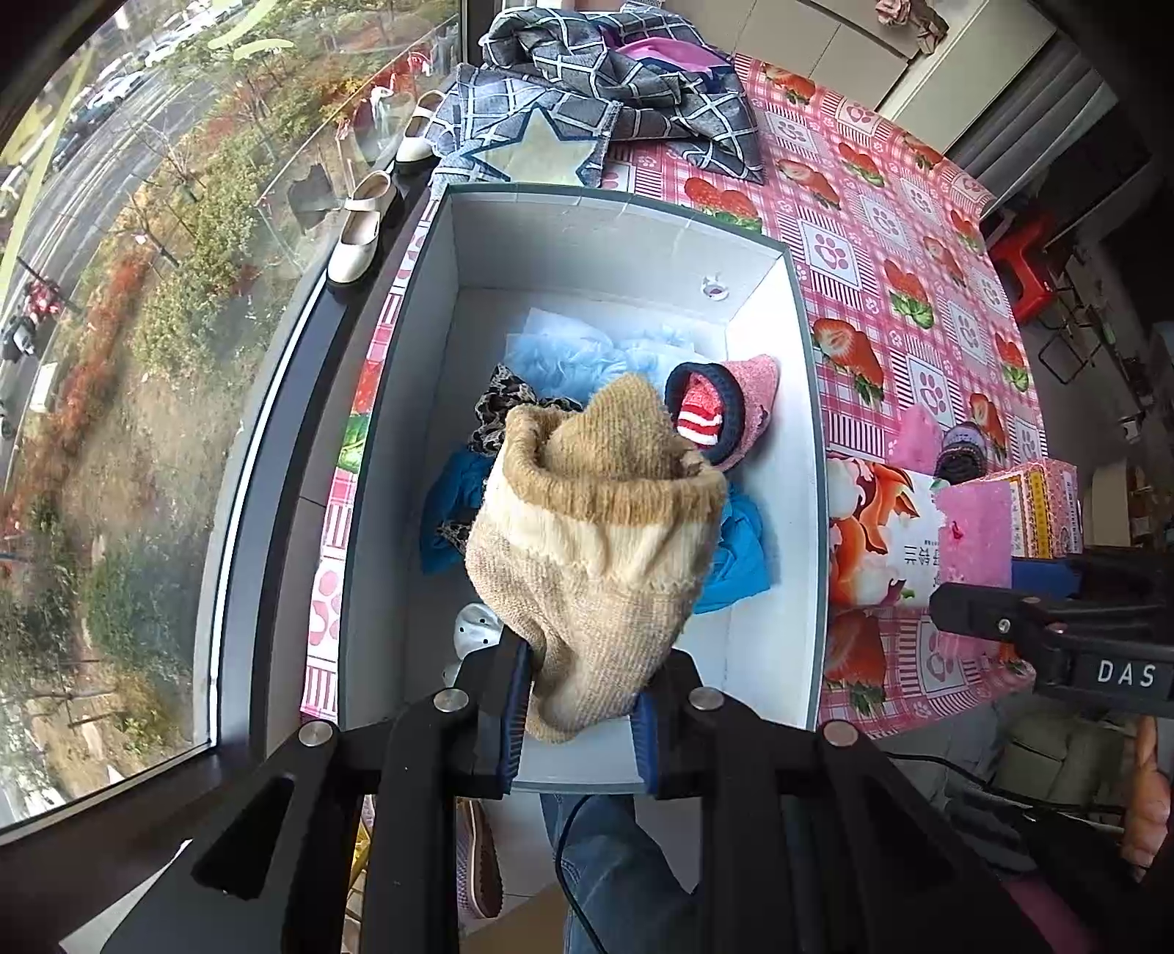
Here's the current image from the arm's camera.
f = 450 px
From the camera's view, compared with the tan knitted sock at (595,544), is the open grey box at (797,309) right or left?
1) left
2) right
2
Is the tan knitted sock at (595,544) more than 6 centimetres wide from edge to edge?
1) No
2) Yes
1
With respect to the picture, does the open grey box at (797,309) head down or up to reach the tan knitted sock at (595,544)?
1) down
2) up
1
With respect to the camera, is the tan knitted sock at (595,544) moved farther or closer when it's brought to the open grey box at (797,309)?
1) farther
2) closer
1
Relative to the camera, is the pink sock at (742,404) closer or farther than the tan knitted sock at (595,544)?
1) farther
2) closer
1
